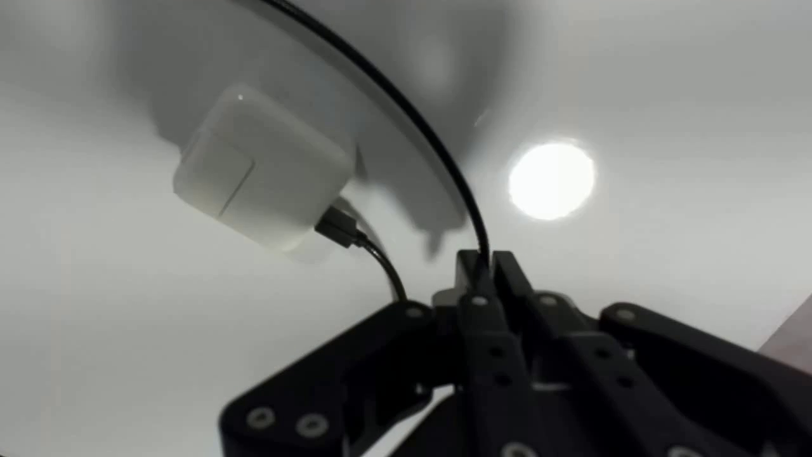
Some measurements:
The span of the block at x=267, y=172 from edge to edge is 4.4 centimeters.
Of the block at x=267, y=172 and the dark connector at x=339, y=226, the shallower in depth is the block.
